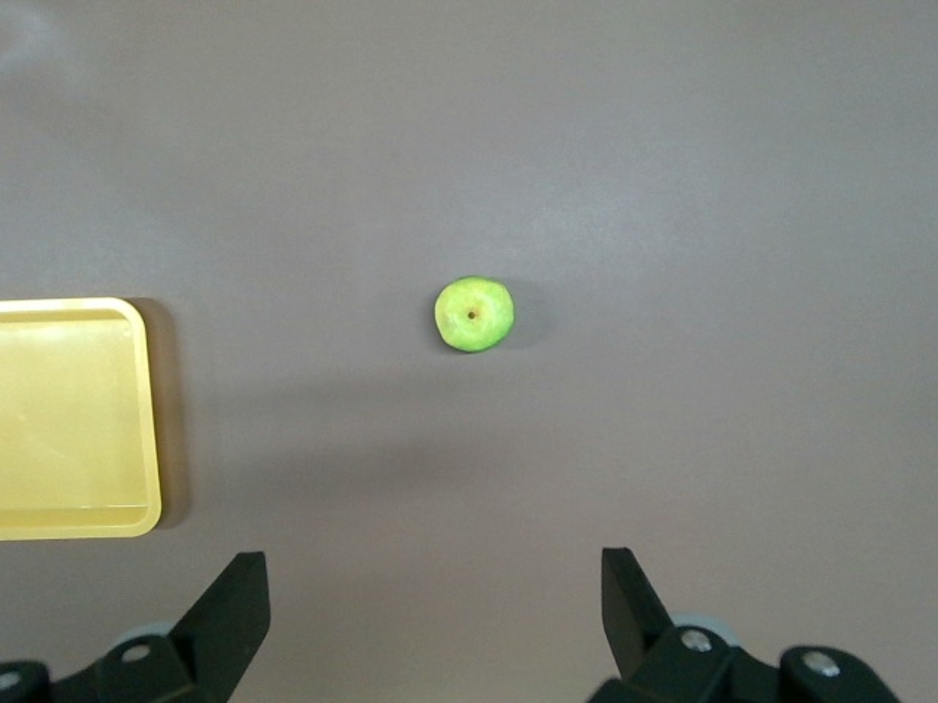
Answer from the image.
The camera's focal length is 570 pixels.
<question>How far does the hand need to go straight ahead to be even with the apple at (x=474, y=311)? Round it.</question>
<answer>40 centimeters</answer>
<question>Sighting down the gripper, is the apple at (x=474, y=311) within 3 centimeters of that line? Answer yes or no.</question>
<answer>no</answer>
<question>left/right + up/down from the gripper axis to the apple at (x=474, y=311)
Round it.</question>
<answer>right by 2 centimeters, up by 6 centimeters</answer>
